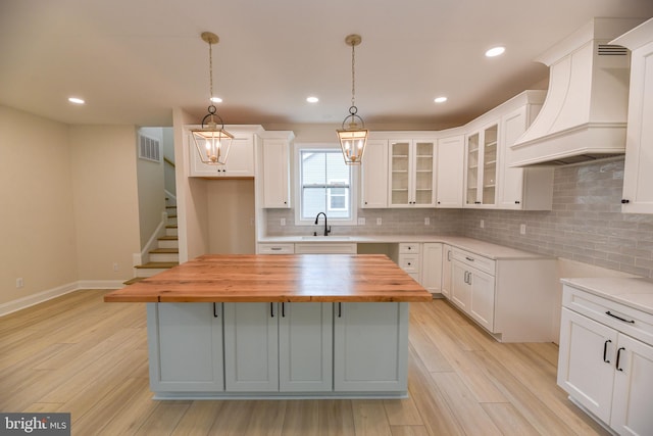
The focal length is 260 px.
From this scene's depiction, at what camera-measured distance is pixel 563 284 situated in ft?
6.33

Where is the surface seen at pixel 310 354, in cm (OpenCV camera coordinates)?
(-12, 100, 191)

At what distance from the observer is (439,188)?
406cm

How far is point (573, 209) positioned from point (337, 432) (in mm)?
2861

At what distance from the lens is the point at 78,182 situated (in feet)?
14.4

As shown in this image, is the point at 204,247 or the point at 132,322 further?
the point at 204,247

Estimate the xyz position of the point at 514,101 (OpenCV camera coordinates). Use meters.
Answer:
(2.01, -1.24, 2.80)

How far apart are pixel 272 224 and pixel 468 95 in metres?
3.35

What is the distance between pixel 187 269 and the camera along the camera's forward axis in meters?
2.20

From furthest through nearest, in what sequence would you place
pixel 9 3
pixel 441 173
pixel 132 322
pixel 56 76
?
pixel 441 173, pixel 132 322, pixel 56 76, pixel 9 3

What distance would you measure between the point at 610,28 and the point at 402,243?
2.78 meters

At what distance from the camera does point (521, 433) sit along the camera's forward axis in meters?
1.66

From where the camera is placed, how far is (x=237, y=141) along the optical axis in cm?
380

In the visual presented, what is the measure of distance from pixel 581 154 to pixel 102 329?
16.4ft

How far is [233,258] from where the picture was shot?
101 inches

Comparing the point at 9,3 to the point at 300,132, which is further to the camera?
the point at 300,132

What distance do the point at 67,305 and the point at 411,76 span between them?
5.42m

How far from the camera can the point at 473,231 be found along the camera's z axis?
4129mm

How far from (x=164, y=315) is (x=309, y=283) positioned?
1079 mm

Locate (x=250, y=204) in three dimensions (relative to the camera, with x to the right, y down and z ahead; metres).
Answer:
(-1.29, -0.23, 4.46)

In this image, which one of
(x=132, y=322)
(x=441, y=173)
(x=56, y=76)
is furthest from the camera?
(x=441, y=173)

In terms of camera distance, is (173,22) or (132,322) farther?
(132,322)

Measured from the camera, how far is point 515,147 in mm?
2459
